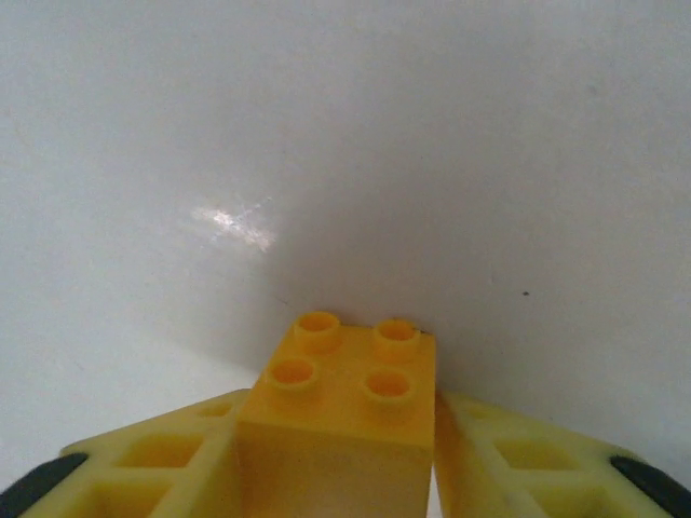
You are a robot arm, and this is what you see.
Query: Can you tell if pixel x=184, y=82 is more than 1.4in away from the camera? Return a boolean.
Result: True
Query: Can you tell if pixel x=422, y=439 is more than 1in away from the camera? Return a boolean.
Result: True
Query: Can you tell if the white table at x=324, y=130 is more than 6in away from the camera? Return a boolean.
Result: False
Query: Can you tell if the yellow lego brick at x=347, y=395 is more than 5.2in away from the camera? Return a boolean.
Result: False
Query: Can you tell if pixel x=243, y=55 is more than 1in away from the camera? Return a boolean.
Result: True
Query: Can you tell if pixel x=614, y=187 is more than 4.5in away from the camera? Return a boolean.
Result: False
